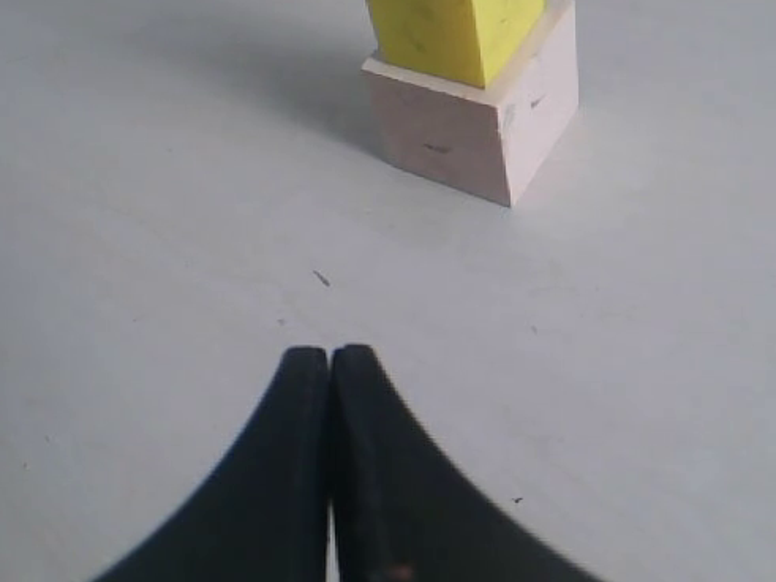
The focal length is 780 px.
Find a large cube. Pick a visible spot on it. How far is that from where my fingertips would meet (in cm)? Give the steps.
Where the fingertips would meet: pixel (329, 405), depth ≈ 12.0 cm
Large cube: pixel (473, 124), depth ≈ 37.4 cm
Forward = object depth − fingertip depth = 37.4 − 12.0 = 25.4 cm
Right of the fingertips ≈ 7.2 cm
Down from the fingertips ≈ -6.4 cm
Distance = √(forward² + right² + down²) = √(25.4² + 7.2² + (-6.4)²) = 27.2 cm
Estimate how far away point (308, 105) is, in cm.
51.4
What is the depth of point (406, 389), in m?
0.370
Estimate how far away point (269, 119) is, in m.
0.516
